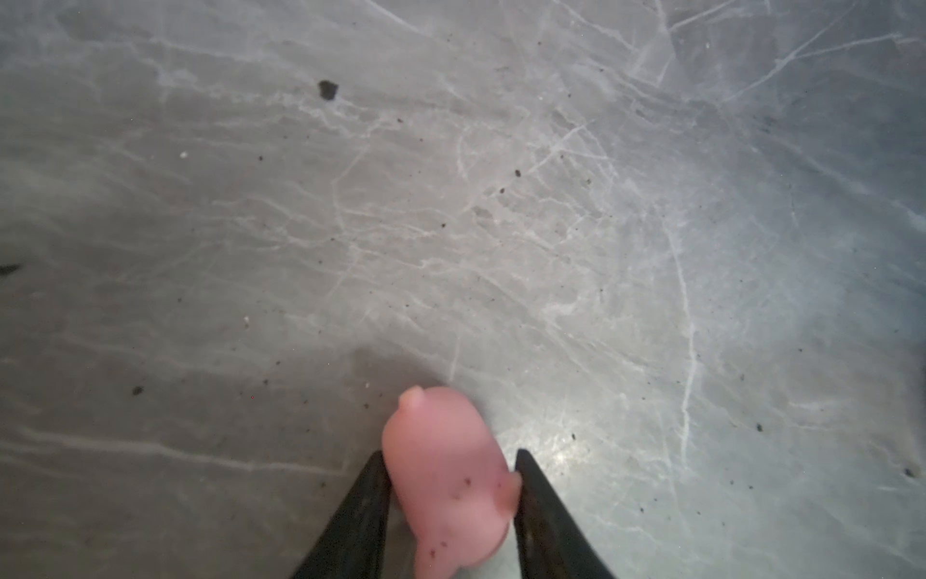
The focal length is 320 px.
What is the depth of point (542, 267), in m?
0.121
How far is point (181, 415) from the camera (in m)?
0.093
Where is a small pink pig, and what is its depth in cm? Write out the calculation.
Position in the image: (458, 489)
Edge pixels: (396, 492), (506, 462)
Apparent span = √((506 - 396)² + (492 - 462)²) = 114 px
True span ≈ 2.9 cm
Distance = focal length × true span / apparent span = 320 × 2.9 / 114 = 8.1 cm
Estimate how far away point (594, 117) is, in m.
0.133
